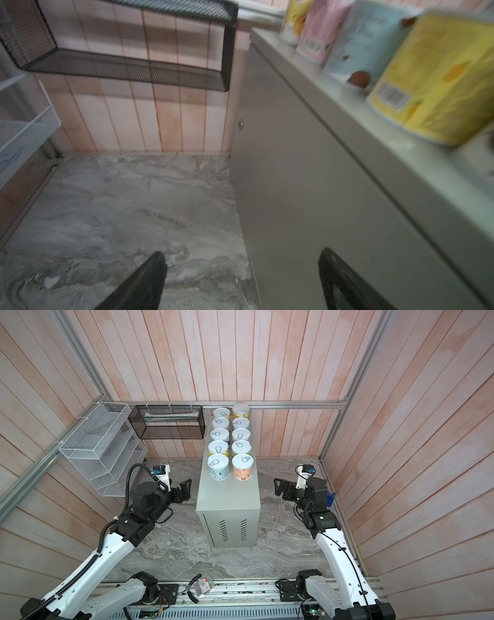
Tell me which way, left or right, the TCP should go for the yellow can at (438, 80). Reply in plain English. Looks like right.
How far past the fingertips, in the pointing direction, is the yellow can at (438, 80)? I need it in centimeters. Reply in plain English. 5.1 centimeters from the fingertips.
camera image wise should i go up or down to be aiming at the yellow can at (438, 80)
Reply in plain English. That's a move up.
